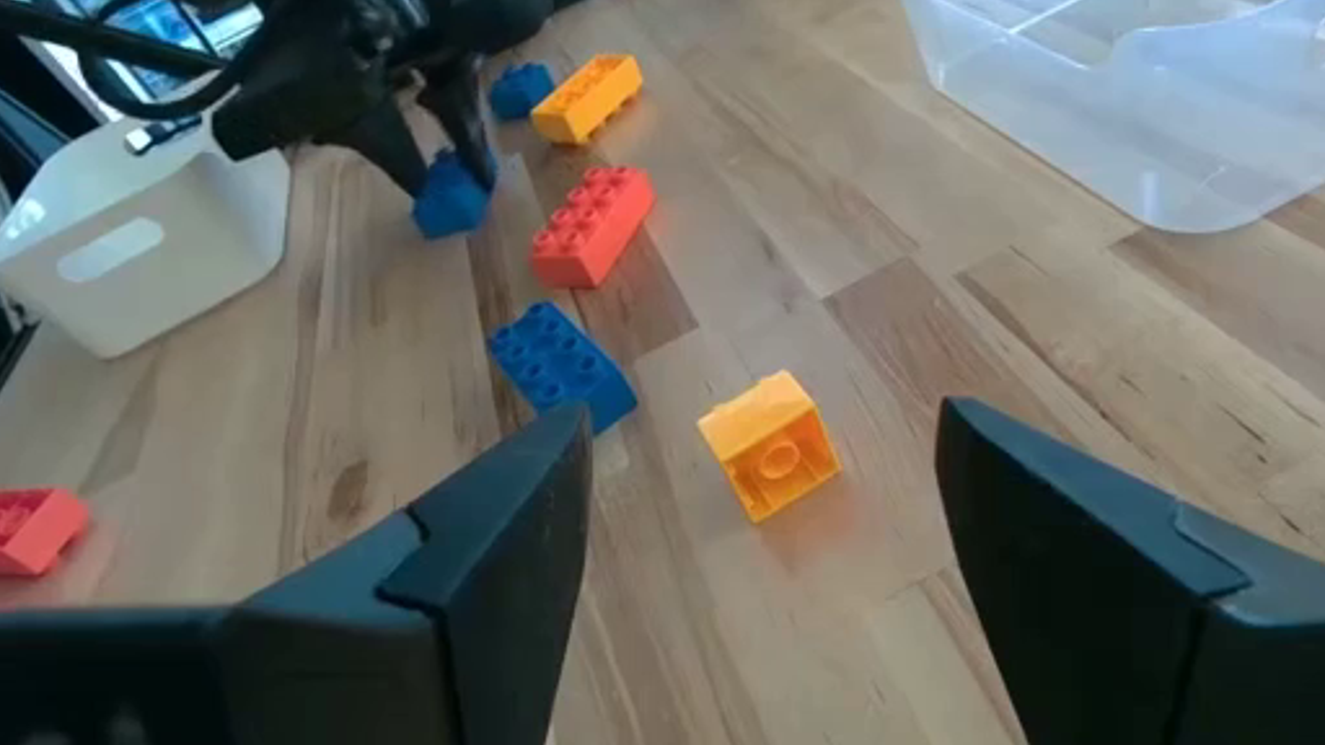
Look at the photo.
Can you tell whether the small orange block at (767,433) is broader than 50 millimetres?
a: No b: Yes
Answer: a
For the log: distance between the small orange block at (767,433) and the red-orange block at (583,239)?
a: 92 millimetres b: 163 millimetres
Answer: b
Given the blue block at (560,368) and the small orange block at (767,433), return the one closer to the camera.
a: the blue block b: the small orange block
Answer: b
how long is the red-orange block at (583,239)
a: 636 millimetres b: 146 millimetres c: 70 millimetres d: 305 millimetres
Answer: c
